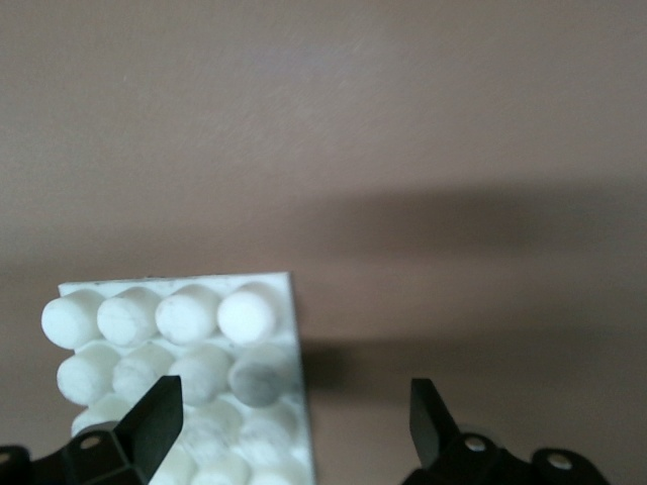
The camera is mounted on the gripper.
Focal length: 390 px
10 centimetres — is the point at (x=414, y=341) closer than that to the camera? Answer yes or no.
no
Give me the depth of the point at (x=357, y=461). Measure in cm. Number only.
20.7
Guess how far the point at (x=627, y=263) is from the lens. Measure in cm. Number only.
16.5
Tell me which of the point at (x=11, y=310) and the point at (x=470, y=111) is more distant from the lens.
point at (x=11, y=310)
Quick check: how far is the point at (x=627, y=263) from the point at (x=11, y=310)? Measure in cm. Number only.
31.9
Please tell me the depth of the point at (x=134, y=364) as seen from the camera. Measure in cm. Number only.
18.9
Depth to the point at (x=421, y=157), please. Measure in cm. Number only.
17.0
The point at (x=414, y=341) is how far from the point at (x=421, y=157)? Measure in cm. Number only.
8.6
